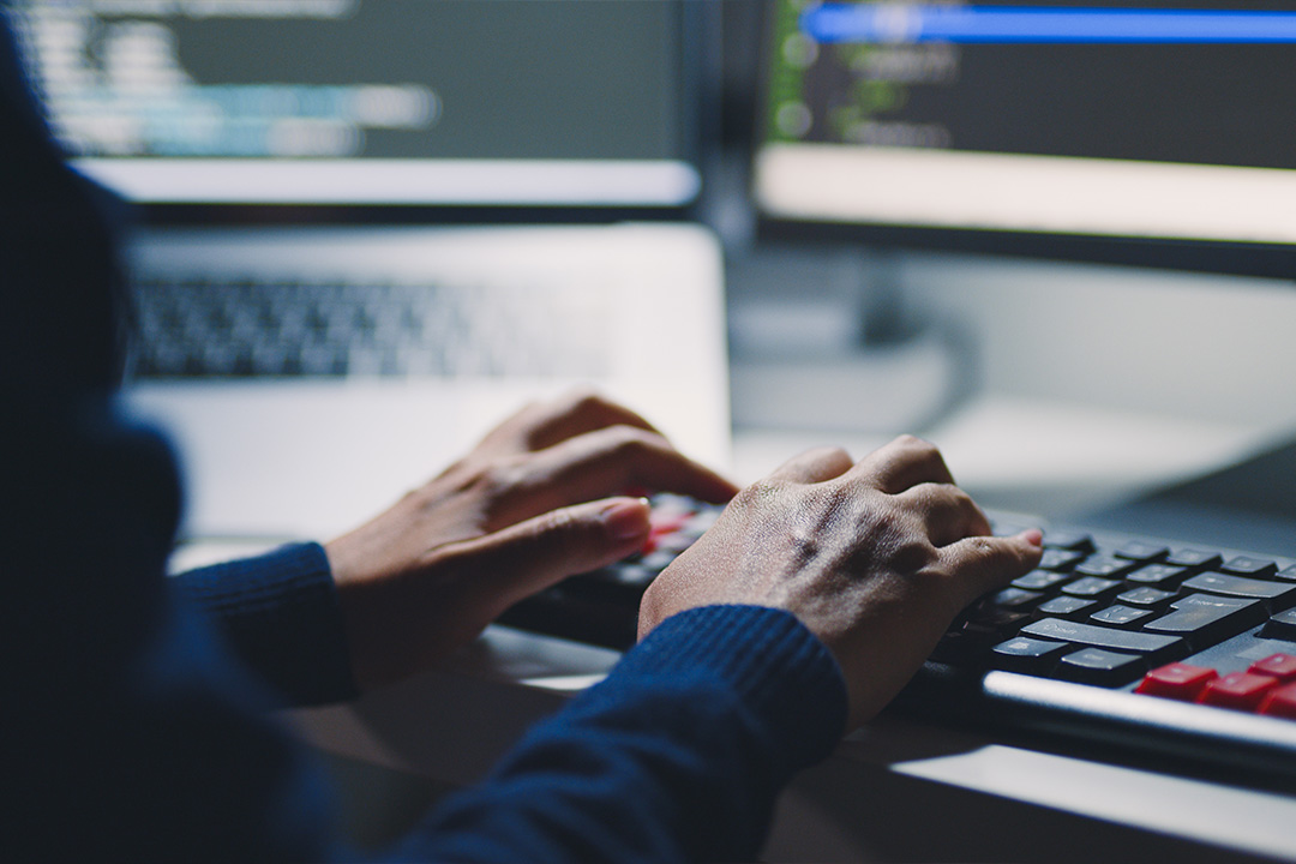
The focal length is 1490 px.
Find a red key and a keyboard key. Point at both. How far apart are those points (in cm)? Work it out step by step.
Red key: at (1237, 690), depth ≈ 44.5 cm
Keyboard key: at (1105, 637), depth ≈ 47.6 cm
Gap in the image plane ≈ 3.2 cm
Depth gap = 47.6 - 44.5 = 3.1 cm
Straight-line distance = √(gap in the image plane² + depth gap²) = √(3.2² + 3.1²) = 4.5 cm
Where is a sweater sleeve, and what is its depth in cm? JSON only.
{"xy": [280, 619], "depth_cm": 57.7}
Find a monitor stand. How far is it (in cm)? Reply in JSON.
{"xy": [840, 343], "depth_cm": 93.2}
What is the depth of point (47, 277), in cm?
37.6
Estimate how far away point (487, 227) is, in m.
0.903
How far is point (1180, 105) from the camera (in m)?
0.642
